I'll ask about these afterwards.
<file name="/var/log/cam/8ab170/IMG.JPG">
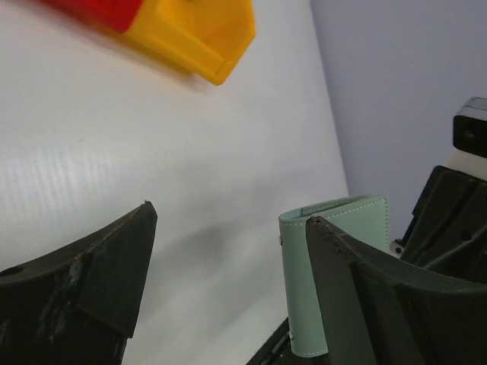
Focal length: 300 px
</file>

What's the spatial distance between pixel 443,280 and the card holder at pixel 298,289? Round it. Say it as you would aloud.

Five inches

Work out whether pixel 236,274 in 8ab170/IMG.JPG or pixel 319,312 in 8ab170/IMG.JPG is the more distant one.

Pixel 236,274 in 8ab170/IMG.JPG

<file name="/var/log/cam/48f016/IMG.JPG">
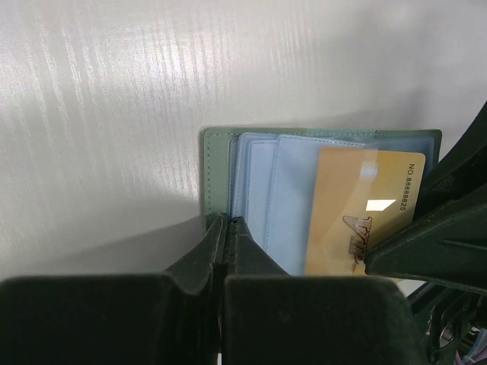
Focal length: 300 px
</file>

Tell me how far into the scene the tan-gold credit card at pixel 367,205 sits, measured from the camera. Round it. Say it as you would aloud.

Six inches

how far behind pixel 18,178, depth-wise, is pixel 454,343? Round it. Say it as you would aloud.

Ten inches

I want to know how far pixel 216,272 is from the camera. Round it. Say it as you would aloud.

Three inches

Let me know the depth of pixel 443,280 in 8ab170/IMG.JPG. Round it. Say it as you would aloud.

Three inches

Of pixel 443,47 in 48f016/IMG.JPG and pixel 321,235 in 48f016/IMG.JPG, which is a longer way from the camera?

Pixel 443,47 in 48f016/IMG.JPG

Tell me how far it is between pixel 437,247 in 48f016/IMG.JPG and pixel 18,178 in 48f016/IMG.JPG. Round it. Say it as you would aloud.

Seven inches

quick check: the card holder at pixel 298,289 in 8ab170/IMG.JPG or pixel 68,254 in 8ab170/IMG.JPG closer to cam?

Pixel 68,254 in 8ab170/IMG.JPG

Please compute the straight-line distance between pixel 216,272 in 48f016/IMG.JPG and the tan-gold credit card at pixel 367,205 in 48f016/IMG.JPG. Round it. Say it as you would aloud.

Four inches

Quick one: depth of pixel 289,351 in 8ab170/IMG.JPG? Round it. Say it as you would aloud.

Sixteen inches

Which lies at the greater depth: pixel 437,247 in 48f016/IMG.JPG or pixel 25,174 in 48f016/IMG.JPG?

Pixel 437,247 in 48f016/IMG.JPG

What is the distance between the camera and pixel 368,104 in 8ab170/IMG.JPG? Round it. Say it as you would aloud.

Thirty inches

